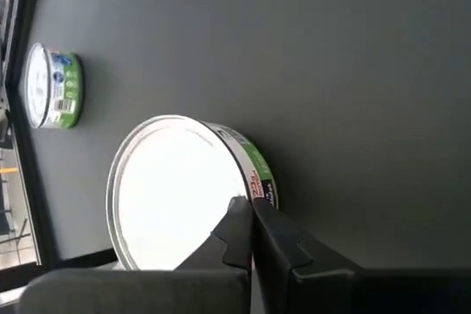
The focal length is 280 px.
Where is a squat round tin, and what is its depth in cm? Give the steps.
Position in the image: (53, 72)
Endpoints: (52, 127), (55, 50)
Span in pixels = √((55 − 52)² + (127 − 50)²) = 77 px
Real span ≈ 7.6 cm
Distance from the camera = focal length × real span / span in pixels = 280 × 7.6 / 77 = 27.6 cm
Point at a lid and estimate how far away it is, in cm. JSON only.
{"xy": [177, 179], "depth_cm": 13.5}
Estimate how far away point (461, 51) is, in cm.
8.3
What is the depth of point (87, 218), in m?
0.290
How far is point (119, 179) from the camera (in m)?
0.158
